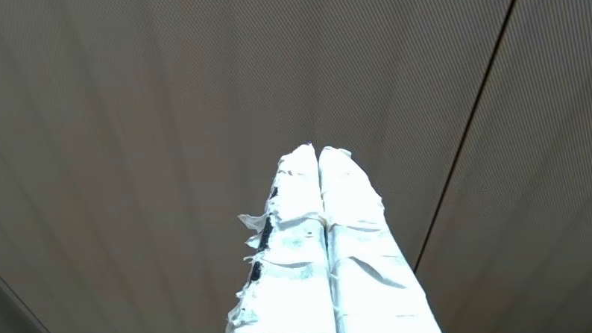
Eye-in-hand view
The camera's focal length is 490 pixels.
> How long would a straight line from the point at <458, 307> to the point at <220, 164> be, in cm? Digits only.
29.7
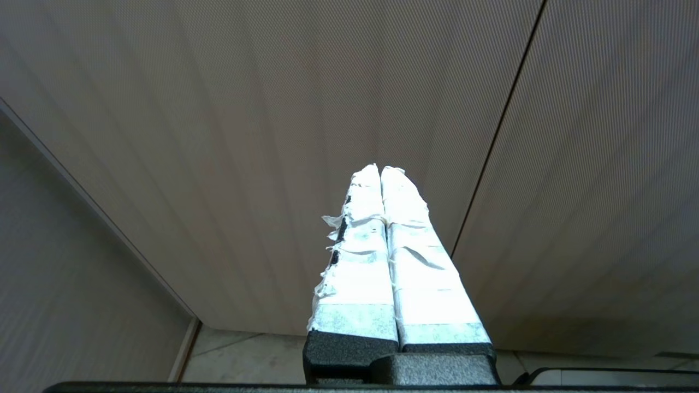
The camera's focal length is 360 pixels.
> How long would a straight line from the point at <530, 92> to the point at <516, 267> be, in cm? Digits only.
26.4
